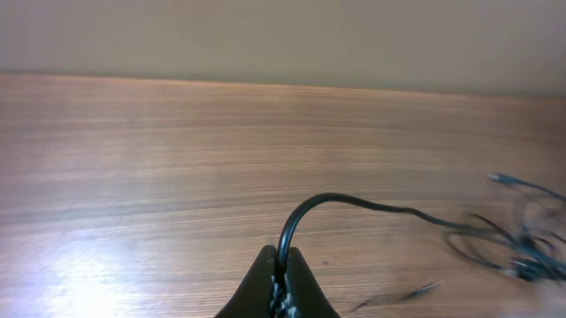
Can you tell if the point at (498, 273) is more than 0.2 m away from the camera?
yes
